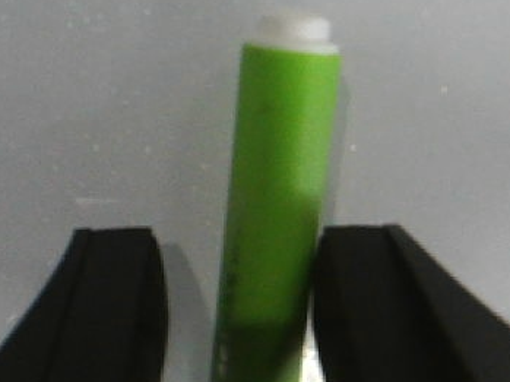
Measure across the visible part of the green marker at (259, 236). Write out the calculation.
Actual span ≈ 1.3 cm
Opposite edges: (225, 233), (313, 241)
Apparent span = √((313 - 225)² + (241 - 233)²) = 88 px
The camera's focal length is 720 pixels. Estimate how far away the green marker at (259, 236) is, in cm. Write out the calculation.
Distance from the camera = focal length · actual span / apparent span = 720 · 1.3 / 88 = 10.6 cm
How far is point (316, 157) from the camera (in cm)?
10.4
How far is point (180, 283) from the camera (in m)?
0.13
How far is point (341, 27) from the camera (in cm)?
12.2
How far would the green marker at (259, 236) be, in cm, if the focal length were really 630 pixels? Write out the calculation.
Distance from the camera = focal length · actual span / apparent span = 630 · 1.3 / 88 = 9.3 cm
